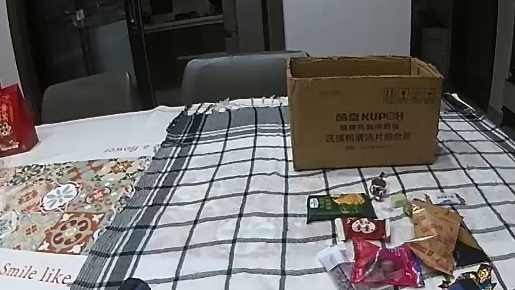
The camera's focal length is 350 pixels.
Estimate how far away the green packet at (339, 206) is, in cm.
47.9
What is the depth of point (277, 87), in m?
0.931
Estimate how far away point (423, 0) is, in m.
3.338
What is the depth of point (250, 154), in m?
0.625
